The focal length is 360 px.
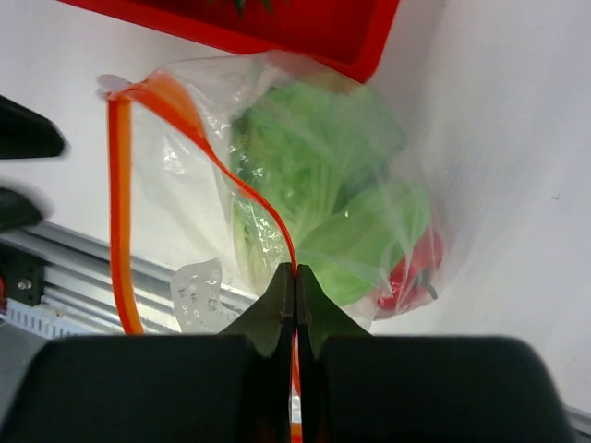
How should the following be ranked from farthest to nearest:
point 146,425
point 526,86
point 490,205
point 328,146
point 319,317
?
1. point 490,205
2. point 526,86
3. point 328,146
4. point 319,317
5. point 146,425

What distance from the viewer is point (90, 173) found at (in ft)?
1.288

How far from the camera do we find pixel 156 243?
400 mm

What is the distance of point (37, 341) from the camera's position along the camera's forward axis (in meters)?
0.487

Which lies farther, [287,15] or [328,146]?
[287,15]

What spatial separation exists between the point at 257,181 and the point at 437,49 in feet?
0.613

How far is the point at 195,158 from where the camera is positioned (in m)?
0.349

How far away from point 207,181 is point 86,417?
1.120 ft

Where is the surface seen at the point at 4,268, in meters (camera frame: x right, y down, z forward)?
(-0.371, 0.054, 0.450)

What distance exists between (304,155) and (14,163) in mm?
381

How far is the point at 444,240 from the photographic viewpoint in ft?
1.091

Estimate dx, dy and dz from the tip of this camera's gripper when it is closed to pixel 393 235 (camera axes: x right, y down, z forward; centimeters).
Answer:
(6.2, -1.3, 8.2)

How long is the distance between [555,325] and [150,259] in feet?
1.371

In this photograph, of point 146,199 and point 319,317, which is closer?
point 319,317

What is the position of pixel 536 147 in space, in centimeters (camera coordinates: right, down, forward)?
(19.5, -6.5, 29.5)

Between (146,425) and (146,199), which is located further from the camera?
(146,199)

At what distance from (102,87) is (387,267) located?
1.085 ft

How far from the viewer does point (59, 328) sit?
18.49 inches

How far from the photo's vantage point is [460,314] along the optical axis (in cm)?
34.9

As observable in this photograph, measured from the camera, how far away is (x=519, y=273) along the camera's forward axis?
12.87 inches

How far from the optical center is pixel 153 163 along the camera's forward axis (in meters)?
0.364

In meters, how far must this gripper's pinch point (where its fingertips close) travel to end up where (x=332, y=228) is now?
0.084

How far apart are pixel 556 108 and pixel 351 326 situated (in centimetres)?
30.1

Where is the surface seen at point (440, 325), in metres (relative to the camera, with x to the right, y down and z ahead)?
(0.140, 0.099, 0.357)

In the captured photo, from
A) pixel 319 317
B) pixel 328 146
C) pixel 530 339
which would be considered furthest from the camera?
pixel 530 339

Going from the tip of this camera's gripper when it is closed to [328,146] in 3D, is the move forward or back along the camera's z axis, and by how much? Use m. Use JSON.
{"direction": "forward", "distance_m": 0.083}

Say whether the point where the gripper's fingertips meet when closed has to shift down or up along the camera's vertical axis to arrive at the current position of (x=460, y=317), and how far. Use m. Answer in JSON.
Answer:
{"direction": "down", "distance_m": 0.071}
